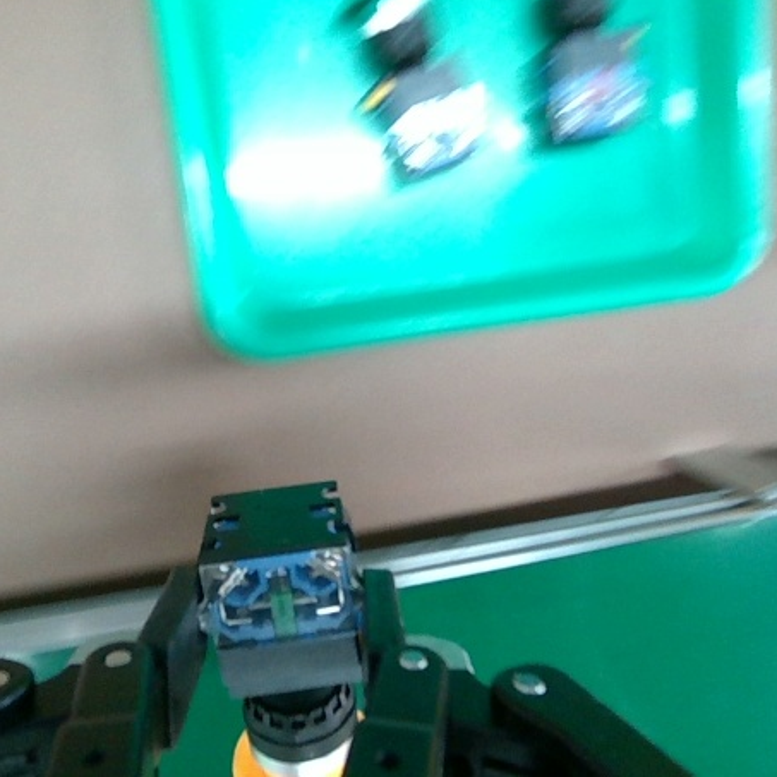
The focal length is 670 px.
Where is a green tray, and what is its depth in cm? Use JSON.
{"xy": [319, 254], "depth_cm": 30.3}
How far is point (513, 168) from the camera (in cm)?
30.5
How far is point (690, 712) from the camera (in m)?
0.283
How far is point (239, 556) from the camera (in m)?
0.141
